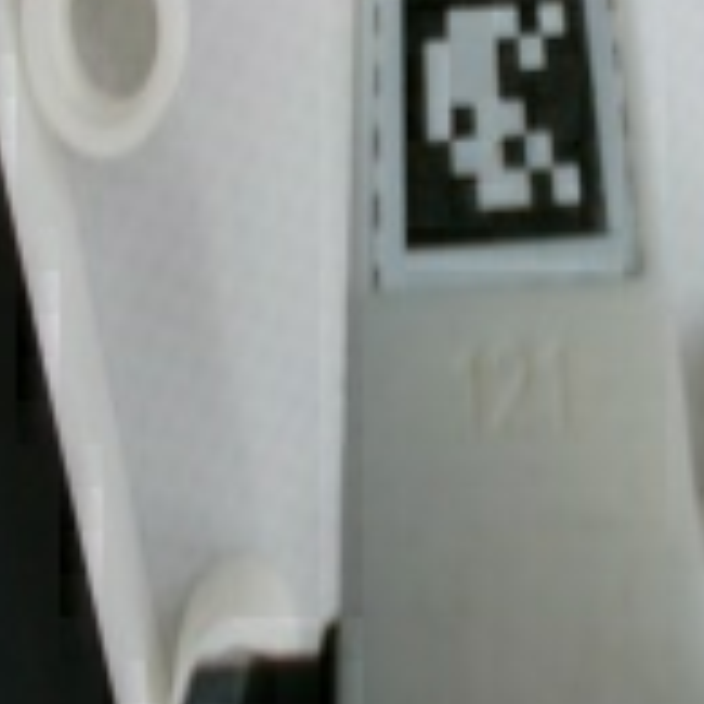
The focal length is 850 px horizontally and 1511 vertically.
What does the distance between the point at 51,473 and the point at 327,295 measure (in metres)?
0.08

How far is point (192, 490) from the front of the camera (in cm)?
24.3

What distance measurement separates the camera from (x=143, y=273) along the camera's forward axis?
0.23 m

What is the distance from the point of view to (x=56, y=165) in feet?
0.74

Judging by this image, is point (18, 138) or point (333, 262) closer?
point (18, 138)

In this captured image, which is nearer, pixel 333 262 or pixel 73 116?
pixel 73 116

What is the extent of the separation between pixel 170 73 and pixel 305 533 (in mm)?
81

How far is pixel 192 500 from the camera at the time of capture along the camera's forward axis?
0.24 m

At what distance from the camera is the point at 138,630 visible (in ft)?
0.78

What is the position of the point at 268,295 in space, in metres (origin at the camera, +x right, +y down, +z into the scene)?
(-0.023, -0.009, 0.237)

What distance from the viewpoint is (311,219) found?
0.23 meters

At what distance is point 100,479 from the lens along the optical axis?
232 millimetres

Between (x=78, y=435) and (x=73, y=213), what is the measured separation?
0.105 ft

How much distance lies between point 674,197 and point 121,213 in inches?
6.12

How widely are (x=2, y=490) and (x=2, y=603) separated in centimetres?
1.8

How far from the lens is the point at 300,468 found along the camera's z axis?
245 mm

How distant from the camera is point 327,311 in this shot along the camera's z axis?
239 mm

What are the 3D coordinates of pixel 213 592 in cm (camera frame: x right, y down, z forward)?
(-3.8, 3.7, 24.6)

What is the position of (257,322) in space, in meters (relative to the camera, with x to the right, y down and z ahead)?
(-0.026, -0.005, 0.238)
